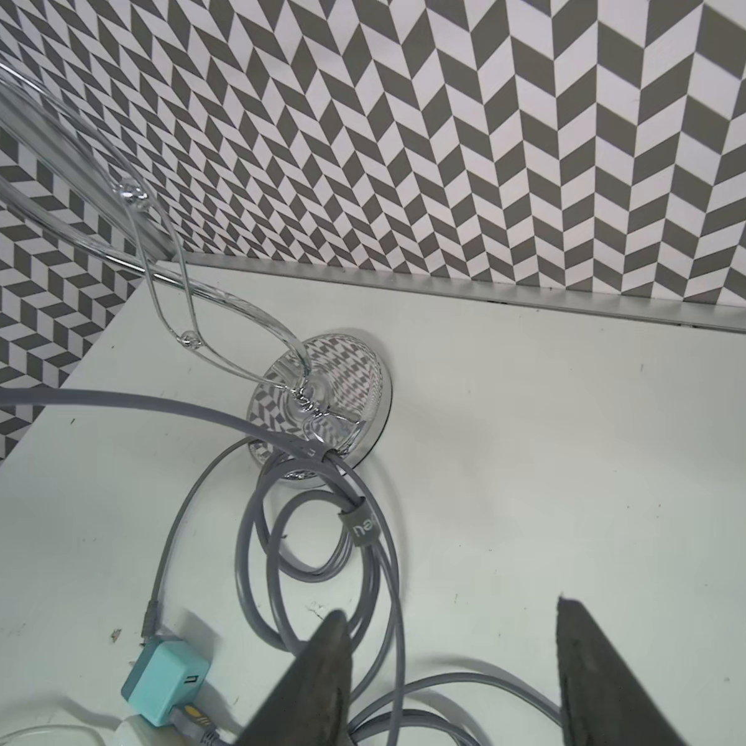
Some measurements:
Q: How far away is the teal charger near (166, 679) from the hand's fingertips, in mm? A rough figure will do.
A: 305
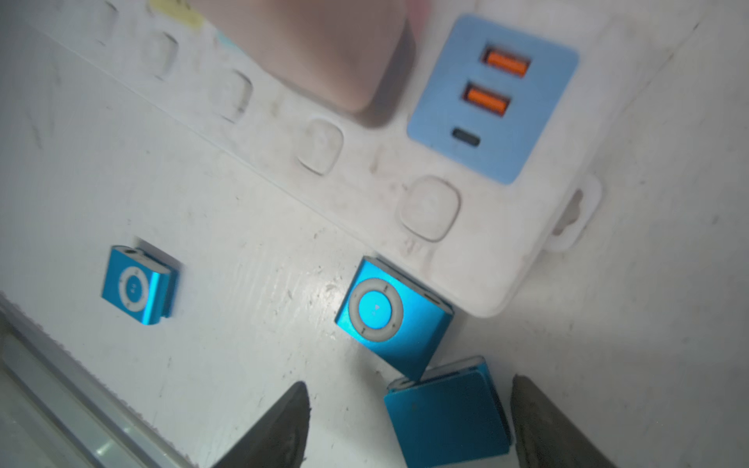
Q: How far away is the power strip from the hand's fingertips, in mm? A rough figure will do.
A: 55
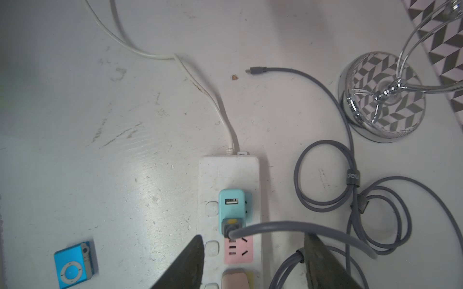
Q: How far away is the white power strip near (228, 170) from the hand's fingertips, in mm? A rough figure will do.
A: 117
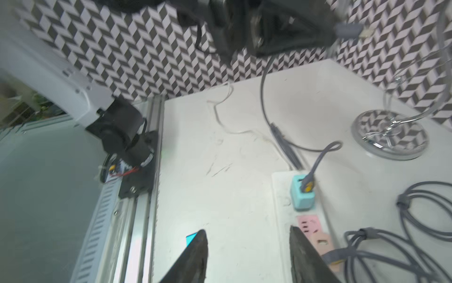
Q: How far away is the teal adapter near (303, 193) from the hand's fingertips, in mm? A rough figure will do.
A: 184
